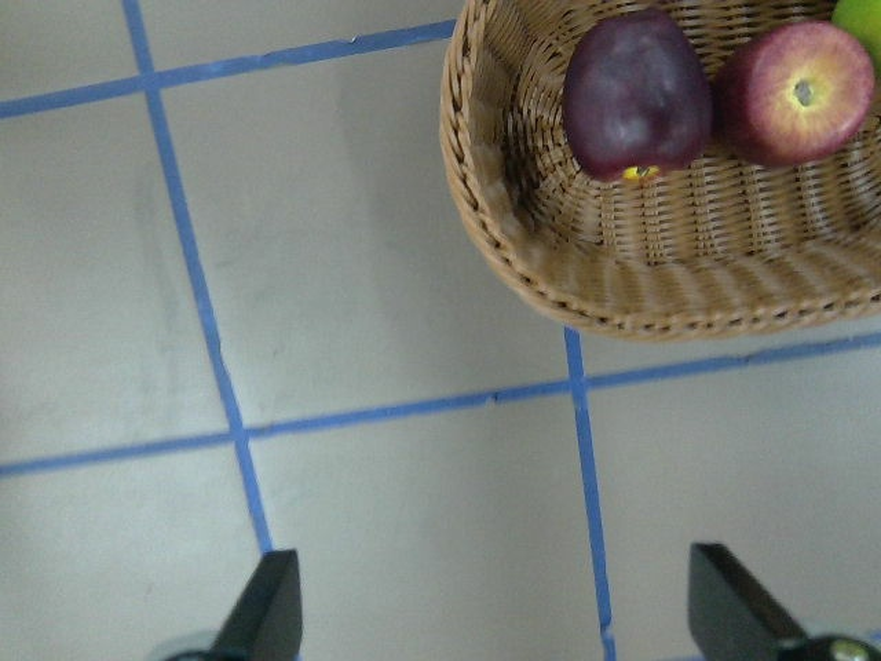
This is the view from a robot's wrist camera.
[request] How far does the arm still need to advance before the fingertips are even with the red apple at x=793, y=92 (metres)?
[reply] 0.184 metres
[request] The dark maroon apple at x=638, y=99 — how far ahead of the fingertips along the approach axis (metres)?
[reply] 0.178 metres
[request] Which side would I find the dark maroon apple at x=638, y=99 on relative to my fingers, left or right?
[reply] right
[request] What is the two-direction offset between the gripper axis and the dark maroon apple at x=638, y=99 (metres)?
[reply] right 0.085 metres, up 0.154 metres
